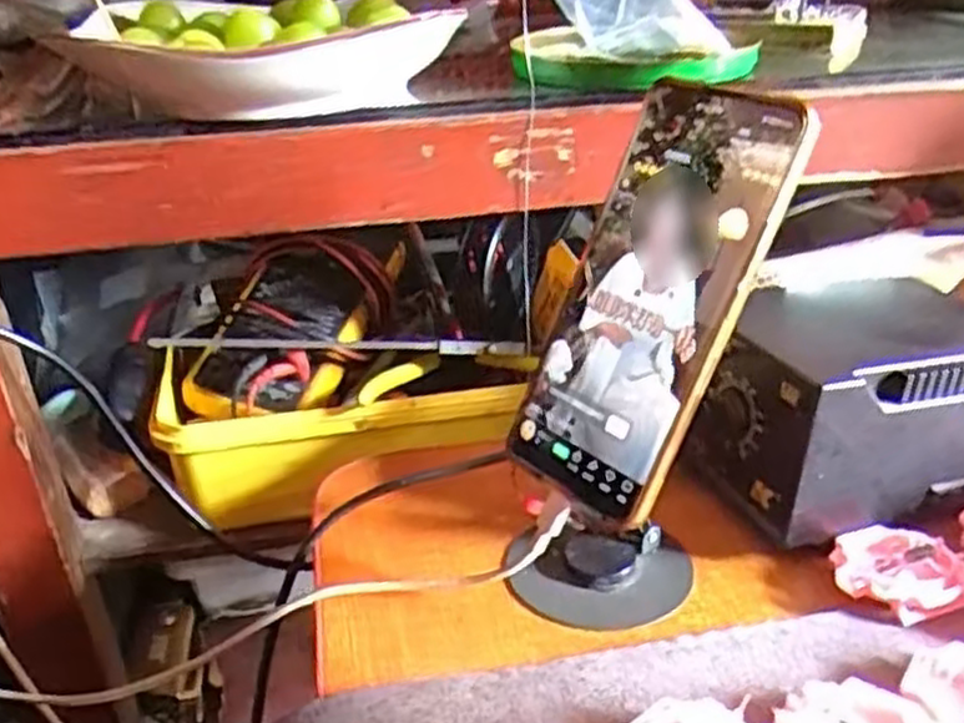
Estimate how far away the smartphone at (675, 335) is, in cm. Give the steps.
Opposite edges: (766, 96), (584, 522)
Real size across the view: about 18.0 cm
Size in the image = sqrt((766 - 584)^2 + (522 - 96)^2) = 463 px
Focal length: about 910 px
Depth = focal length * real size / size in the image = 910 * 18.0 / 463 = 35.4 cm
